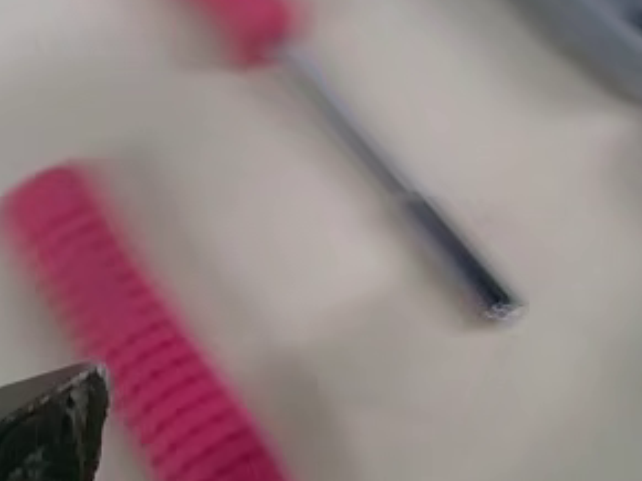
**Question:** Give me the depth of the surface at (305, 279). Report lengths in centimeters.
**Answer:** 18.3 centimeters.

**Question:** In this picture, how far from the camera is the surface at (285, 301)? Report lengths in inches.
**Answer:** 7.1 inches.

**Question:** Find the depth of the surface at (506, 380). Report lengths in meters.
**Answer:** 0.173 meters.

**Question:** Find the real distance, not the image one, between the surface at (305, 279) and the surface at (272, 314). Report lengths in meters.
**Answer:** 0.011 meters.

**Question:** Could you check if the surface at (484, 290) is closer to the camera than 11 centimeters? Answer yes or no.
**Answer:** No.

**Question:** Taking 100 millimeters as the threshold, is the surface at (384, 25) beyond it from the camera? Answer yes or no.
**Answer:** Yes.

